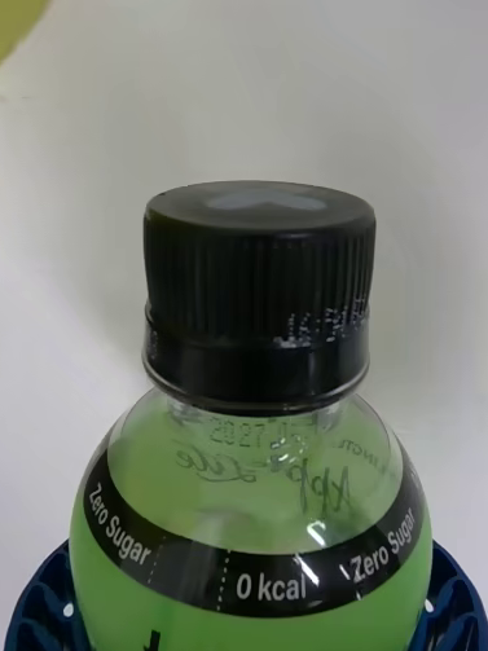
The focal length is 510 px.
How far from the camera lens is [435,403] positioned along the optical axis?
0.16m

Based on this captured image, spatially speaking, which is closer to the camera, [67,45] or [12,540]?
[67,45]

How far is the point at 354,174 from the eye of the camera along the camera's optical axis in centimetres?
14.6

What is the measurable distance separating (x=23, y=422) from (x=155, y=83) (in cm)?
15.6

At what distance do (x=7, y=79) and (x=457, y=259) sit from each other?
0.515 feet

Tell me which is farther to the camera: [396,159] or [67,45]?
[67,45]

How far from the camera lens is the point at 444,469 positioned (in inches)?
6.48

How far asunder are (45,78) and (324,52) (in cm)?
9.2

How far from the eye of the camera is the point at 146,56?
0.511 feet

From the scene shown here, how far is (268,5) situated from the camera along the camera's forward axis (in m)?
0.14

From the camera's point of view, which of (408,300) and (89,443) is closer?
(408,300)

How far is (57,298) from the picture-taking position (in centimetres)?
19.8

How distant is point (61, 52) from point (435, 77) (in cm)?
11.4

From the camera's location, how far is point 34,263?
0.20 m

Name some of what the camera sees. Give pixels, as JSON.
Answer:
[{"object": "black ribbed cap", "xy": [260, 276]}, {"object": "bottle", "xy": [258, 559]}]

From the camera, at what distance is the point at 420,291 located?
5.89 inches

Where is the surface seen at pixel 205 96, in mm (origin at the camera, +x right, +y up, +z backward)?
(-11, 67, -154)

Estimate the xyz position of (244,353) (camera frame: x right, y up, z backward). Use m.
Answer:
(0.000, -0.004, -0.072)
